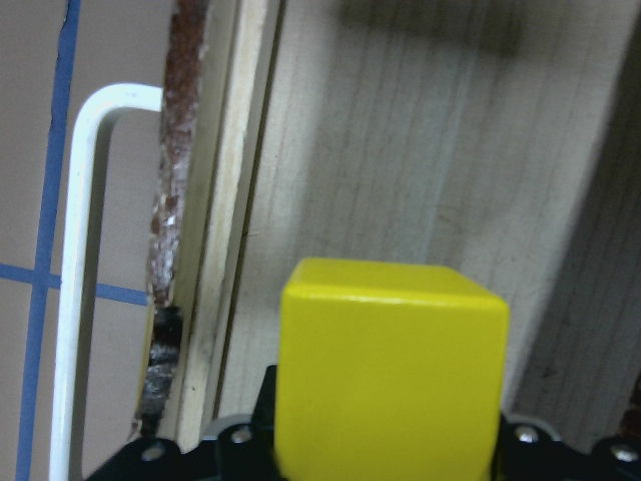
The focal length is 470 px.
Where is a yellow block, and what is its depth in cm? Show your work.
Location: (391, 363)
Edges: (278, 368), (500, 381)
Apparent size = √((500 − 278)² + (381 − 368)²) = 222 px
True size ≈ 5.3 cm
Distance from the camera = focal length × true size ÷ apparent size = 470 × 5.3 ÷ 222 = 11.2 cm
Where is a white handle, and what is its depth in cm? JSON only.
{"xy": [112, 100], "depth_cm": 14.2}
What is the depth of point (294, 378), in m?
0.112
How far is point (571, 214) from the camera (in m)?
0.191
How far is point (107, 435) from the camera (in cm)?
34.5
